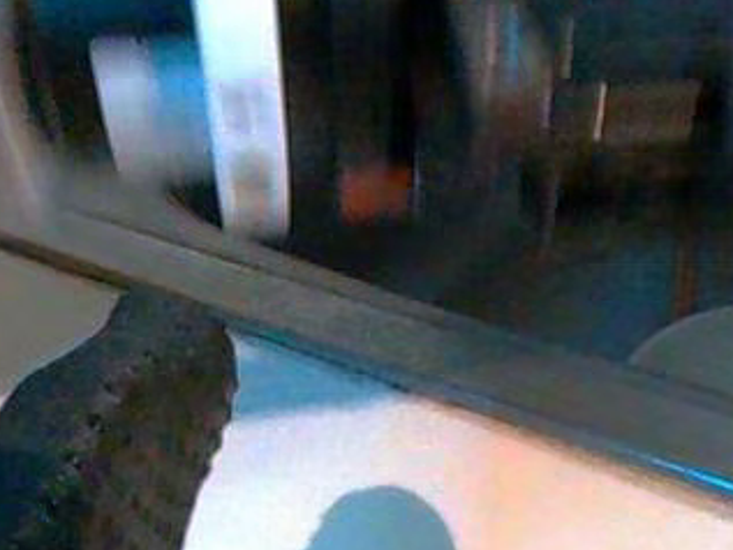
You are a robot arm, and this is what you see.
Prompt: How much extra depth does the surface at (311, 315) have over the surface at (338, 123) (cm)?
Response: Around 10.4 centimetres.

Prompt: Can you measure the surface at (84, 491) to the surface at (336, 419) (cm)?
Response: Around 13.0 centimetres.

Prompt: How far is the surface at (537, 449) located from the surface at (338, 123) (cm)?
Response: Around 8.7 centimetres.

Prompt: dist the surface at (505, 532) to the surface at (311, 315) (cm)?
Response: Around 7.8 centimetres.

